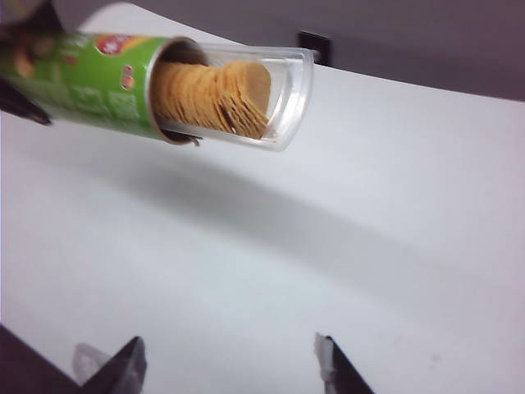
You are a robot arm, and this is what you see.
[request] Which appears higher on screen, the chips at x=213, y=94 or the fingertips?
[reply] the chips at x=213, y=94
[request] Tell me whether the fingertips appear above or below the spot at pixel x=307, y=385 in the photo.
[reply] above
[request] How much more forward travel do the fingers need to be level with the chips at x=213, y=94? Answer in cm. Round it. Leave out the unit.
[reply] 14
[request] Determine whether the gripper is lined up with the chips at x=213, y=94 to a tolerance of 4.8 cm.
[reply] yep
